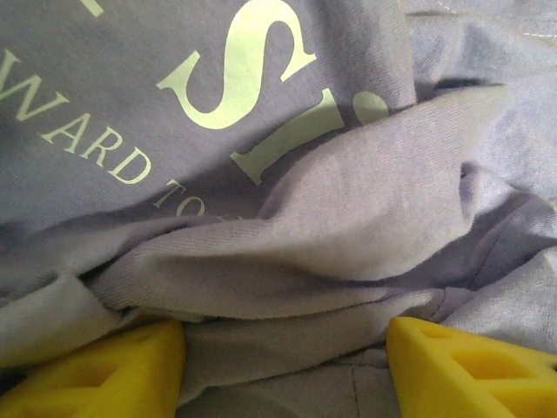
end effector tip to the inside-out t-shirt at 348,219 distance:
39 mm.
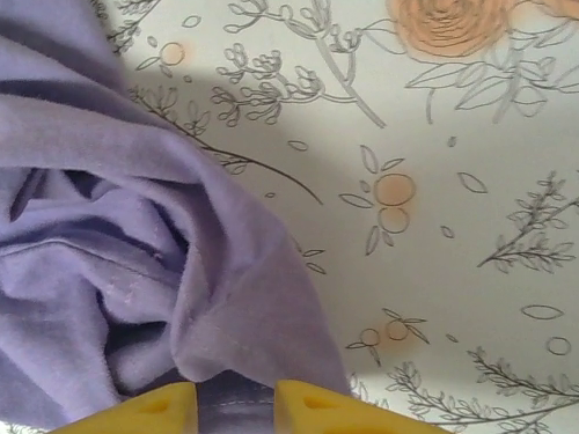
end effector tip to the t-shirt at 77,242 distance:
82 mm.
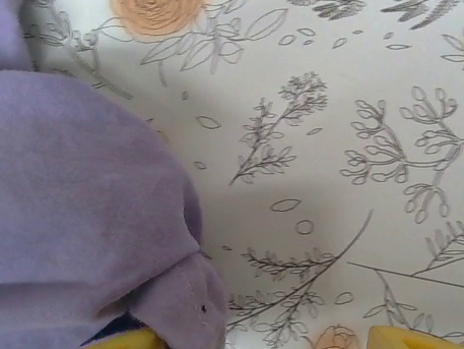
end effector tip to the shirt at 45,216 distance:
62 mm.
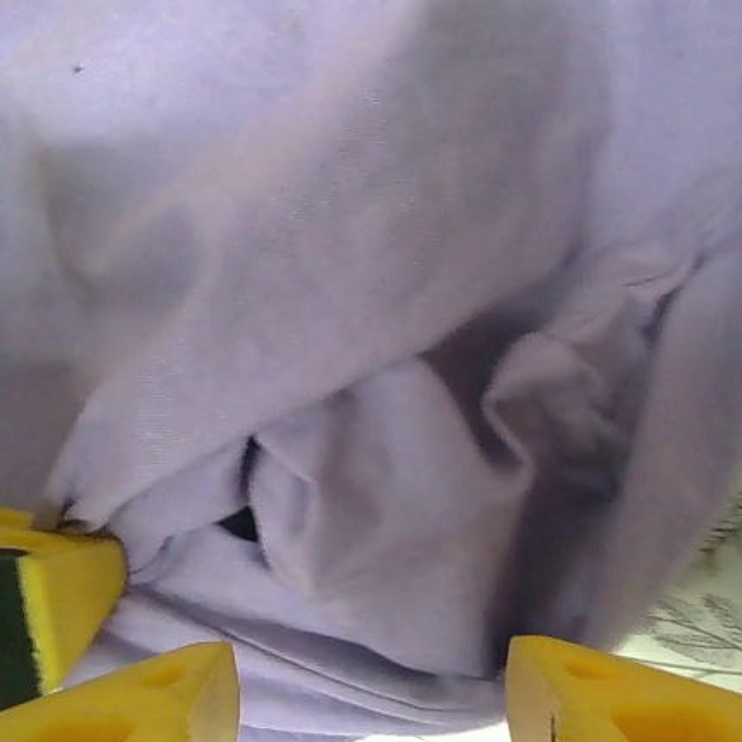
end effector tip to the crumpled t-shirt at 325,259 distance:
89 mm.
